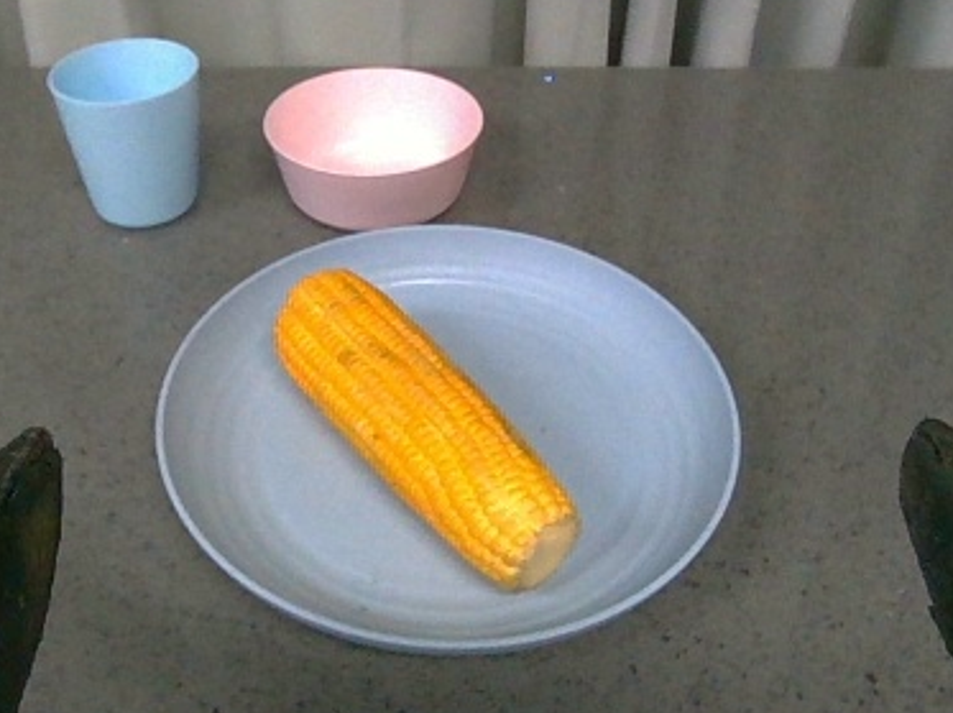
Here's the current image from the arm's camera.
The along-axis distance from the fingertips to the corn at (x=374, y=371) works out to 229 mm.
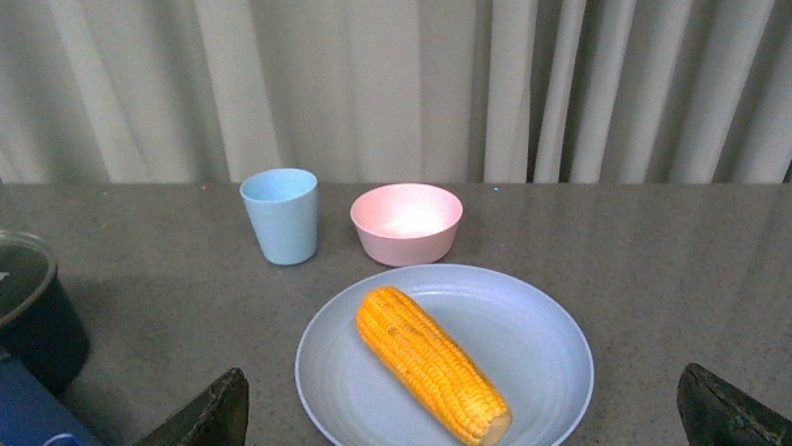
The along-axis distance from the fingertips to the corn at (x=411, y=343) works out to 226 mm.
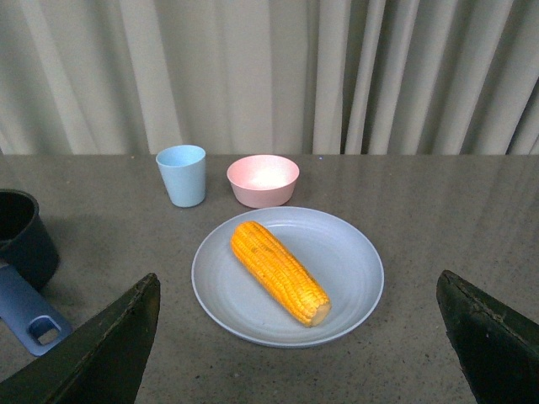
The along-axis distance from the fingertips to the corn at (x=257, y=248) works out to 239 mm.
